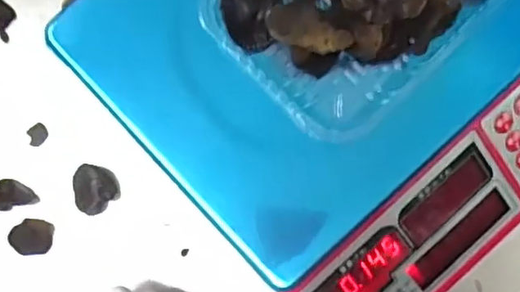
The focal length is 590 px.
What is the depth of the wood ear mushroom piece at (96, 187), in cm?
46.1
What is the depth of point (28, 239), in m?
0.46
